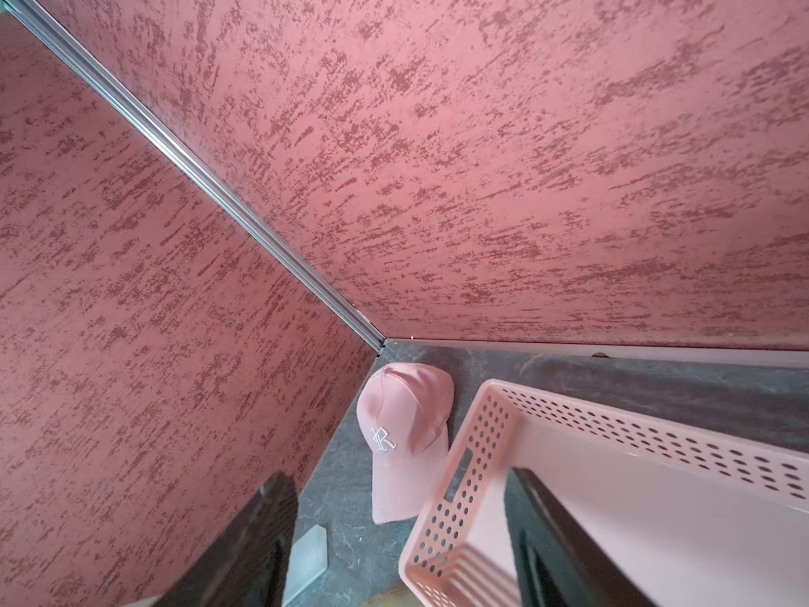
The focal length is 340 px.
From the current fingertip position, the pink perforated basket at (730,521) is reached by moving 30 centimetres to the right, 22 centimetres down and 13 centimetres forward.
